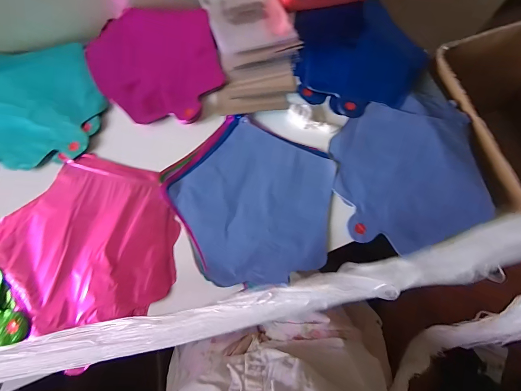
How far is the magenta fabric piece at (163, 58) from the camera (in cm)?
49.5
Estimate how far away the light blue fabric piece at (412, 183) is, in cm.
44.8
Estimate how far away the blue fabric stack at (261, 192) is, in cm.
42.8
